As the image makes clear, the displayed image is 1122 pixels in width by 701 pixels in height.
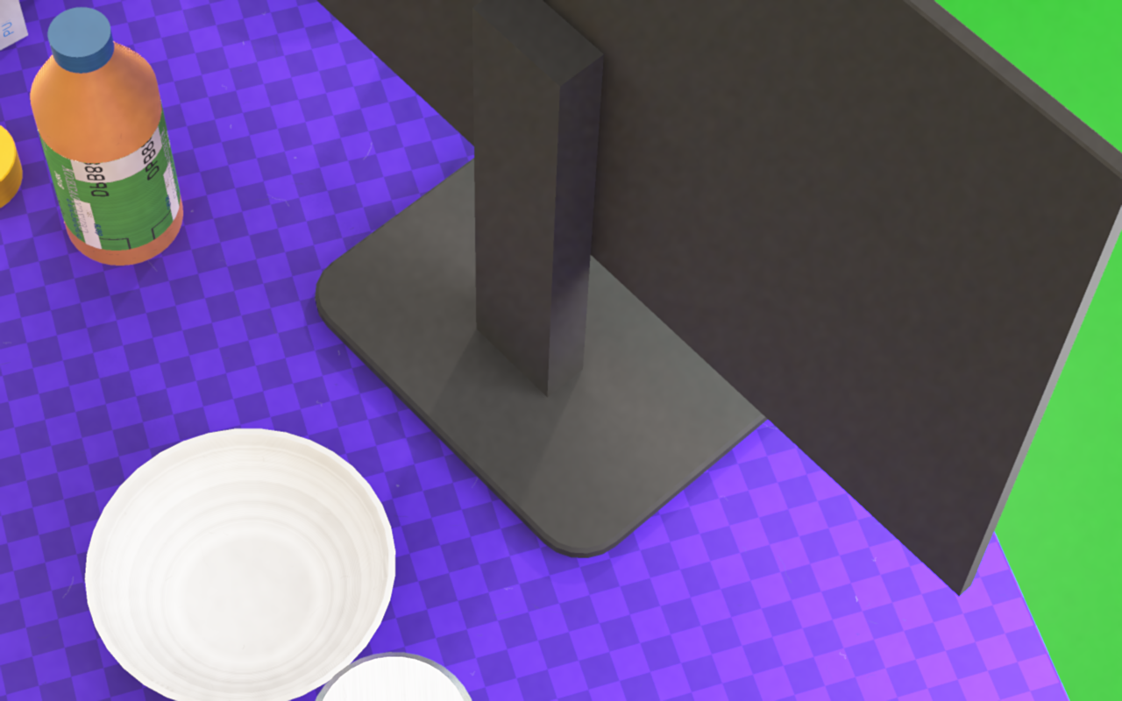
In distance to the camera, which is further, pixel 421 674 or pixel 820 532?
pixel 820 532

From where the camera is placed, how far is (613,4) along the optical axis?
974mm

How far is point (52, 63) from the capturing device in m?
1.168

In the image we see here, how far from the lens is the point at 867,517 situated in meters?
1.211

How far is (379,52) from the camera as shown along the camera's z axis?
1195 mm

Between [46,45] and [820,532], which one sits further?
[46,45]

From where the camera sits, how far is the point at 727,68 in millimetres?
933

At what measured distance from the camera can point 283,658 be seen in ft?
3.806

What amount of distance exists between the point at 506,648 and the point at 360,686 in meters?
0.142

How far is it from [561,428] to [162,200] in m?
0.241

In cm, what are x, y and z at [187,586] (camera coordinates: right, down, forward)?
(-18.4, 11.6, 117.8)

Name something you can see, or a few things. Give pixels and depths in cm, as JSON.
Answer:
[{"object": "bowl", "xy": [240, 568], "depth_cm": 118.4}]

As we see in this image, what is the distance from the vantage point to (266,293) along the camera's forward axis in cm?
126.8

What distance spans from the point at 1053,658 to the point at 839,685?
100.6 centimetres

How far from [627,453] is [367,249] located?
18.2cm

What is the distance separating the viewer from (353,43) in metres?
1.351

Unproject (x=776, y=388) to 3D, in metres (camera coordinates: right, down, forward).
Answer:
(0.097, 0.017, 1.076)
